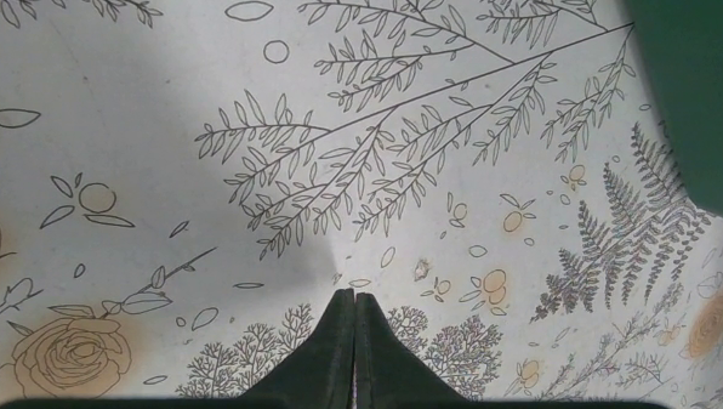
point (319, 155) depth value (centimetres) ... 15
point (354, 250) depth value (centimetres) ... 16
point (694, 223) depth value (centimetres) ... 26
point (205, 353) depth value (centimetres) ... 15
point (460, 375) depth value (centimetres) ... 21
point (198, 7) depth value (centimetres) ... 12
